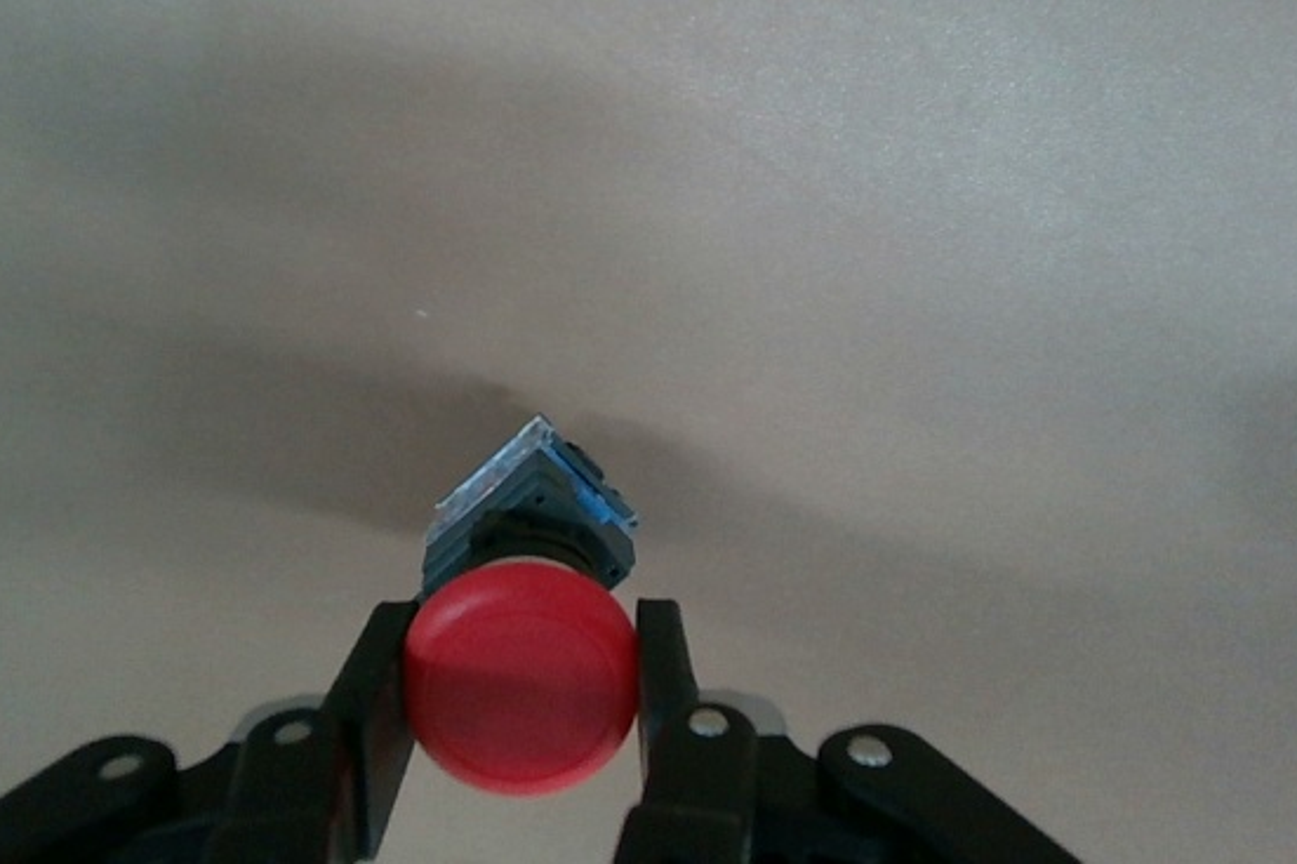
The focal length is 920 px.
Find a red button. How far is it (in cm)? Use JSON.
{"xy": [521, 665], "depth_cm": 14.2}
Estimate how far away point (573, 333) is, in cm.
22.9
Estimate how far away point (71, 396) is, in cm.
23.3
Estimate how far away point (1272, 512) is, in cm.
24.2
